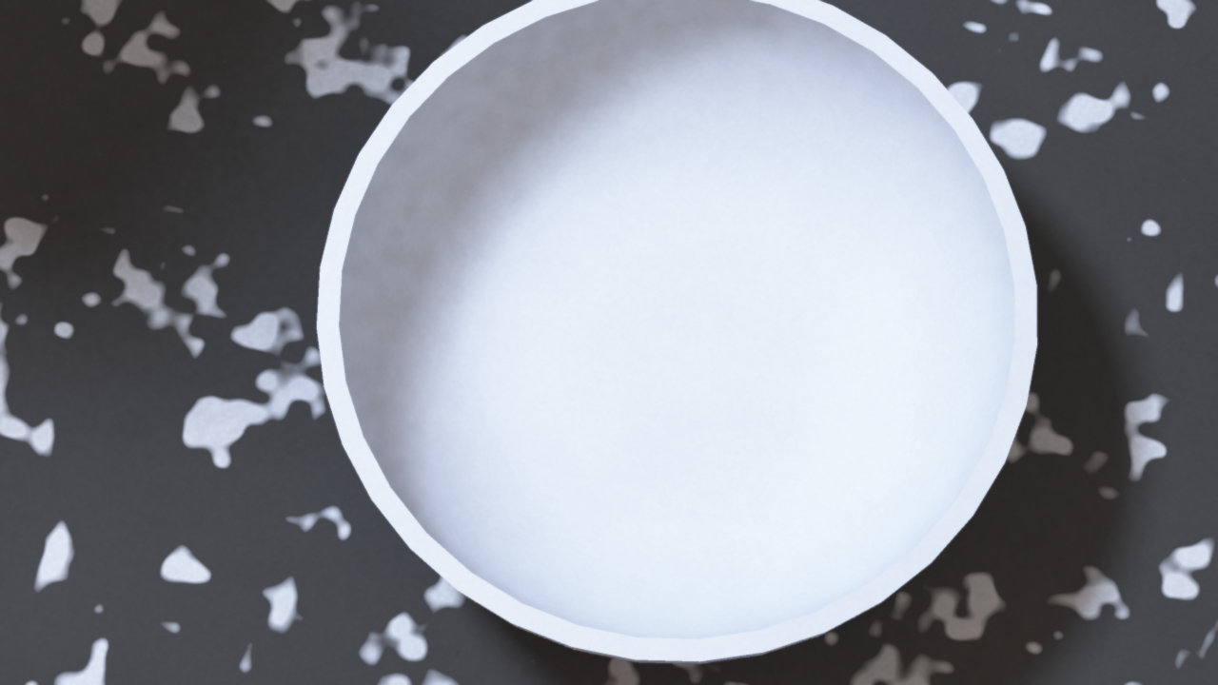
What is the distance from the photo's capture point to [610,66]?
0.470 metres

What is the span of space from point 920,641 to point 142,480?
0.375 feet

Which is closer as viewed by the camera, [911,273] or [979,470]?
[979,470]

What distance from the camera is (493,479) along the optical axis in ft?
1.519

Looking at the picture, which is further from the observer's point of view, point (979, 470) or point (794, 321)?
point (794, 321)

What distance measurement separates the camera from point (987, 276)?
455 mm

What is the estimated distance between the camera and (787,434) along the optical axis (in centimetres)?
46.7

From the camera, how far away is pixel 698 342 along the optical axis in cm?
47.1

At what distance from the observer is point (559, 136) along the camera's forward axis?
47.4 cm

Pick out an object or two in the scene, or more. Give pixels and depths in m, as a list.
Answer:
- bowl [677,322]: 0.472 m

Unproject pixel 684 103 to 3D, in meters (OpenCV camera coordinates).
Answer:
(0.011, -0.035, 0.474)

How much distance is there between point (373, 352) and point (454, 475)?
0.82 inches

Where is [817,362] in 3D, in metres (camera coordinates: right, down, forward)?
(0.030, 0.003, 0.470)

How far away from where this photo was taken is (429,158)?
46.3cm

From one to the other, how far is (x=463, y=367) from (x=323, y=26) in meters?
0.060

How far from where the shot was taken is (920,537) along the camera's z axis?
442 millimetres

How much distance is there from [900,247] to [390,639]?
92mm
